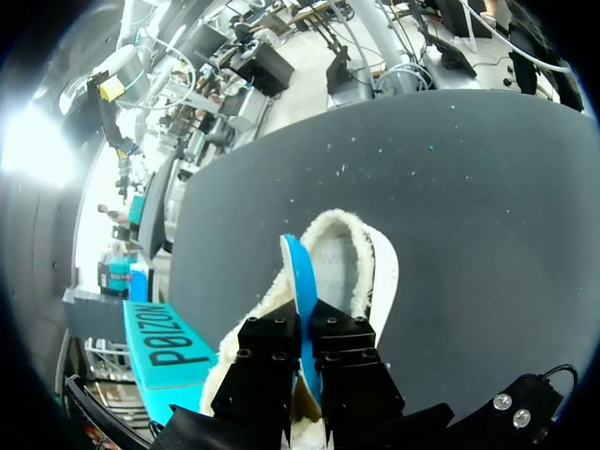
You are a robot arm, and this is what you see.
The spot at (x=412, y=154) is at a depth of 15.9 centimetres.
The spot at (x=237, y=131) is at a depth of 182.0 centimetres.
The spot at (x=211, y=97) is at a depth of 168.1 centimetres.
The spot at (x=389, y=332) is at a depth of 14.3 centimetres.
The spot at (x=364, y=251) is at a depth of 12.1 centimetres.
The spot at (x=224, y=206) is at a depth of 34.2 centimetres.
